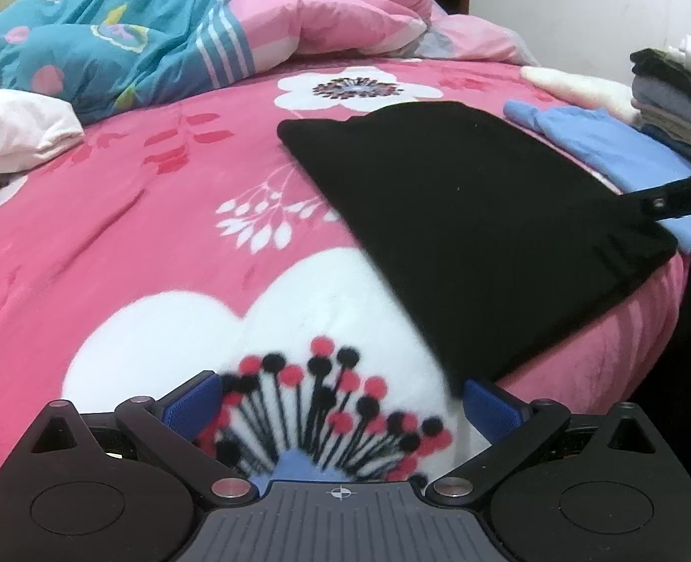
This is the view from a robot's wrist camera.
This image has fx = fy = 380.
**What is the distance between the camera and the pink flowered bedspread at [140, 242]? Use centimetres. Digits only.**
22.1

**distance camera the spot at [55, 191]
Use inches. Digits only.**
12.1

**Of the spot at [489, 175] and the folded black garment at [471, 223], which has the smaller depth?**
folded black garment at [471, 223]

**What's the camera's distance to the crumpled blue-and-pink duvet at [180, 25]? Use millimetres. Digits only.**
495

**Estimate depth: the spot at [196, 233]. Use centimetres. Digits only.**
22.5

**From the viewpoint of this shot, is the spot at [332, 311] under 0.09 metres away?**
no

